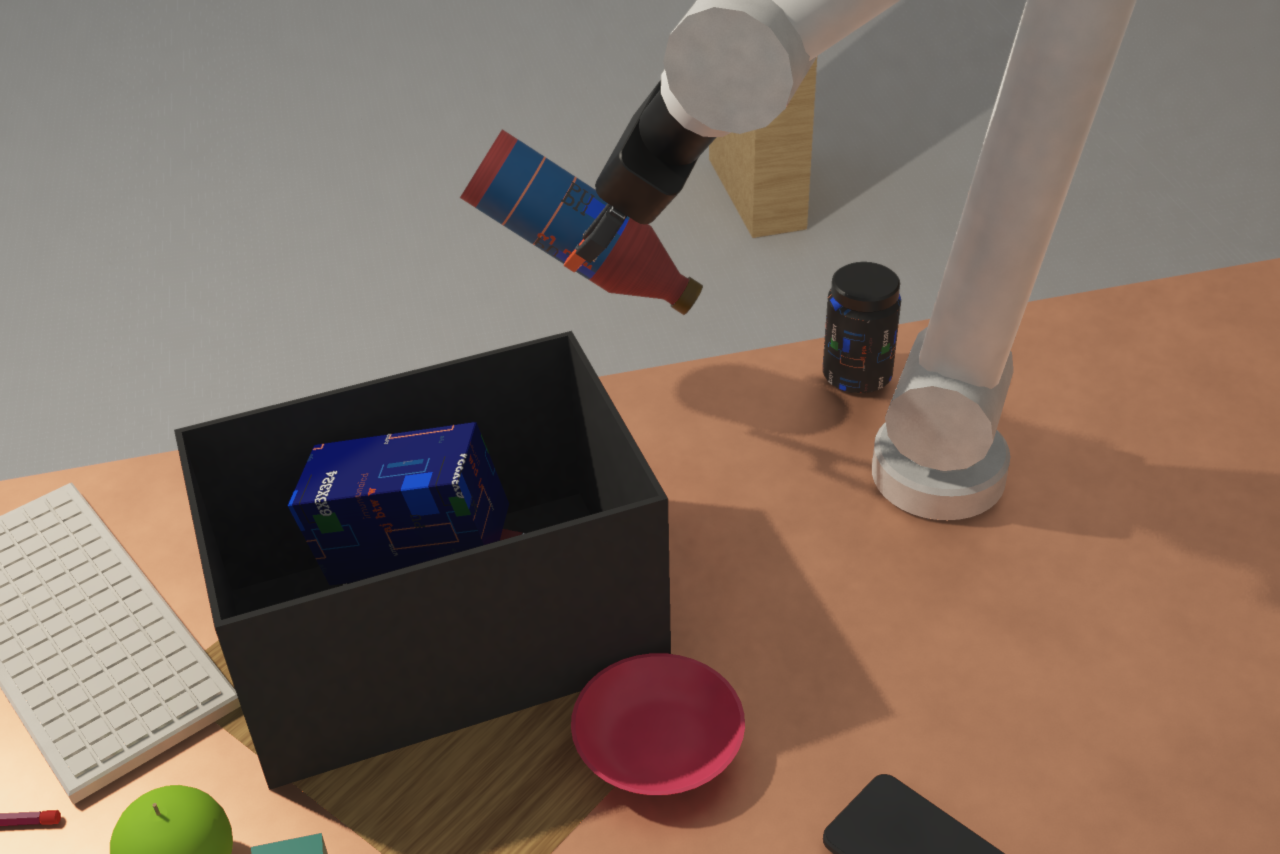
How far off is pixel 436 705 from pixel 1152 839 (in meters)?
0.49

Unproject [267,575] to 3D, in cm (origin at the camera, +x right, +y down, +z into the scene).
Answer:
(-29.5, 11.8, 113.0)

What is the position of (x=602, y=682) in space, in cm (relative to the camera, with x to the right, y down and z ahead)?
(-2.7, 18.3, 102.5)

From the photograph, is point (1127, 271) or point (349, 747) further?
point (1127, 271)

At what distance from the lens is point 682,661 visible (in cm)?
103.4

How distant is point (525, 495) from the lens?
3.866 feet

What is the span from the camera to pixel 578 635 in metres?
1.01

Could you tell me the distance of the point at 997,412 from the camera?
1115 mm

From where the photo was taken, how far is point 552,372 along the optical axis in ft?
3.63

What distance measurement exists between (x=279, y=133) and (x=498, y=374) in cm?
268.9

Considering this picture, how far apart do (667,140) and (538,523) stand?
34.6cm

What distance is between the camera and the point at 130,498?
1.22 m

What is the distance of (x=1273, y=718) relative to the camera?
1.01 meters

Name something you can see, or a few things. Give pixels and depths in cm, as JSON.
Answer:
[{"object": "box", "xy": [398, 501], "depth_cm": 98.6}, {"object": "bowl", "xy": [658, 724], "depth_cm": 101.7}]

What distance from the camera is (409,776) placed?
3.262 ft

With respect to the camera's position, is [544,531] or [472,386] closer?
[544,531]

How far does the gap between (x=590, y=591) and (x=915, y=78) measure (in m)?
2.99

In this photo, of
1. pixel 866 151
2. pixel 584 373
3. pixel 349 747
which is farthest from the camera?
pixel 866 151
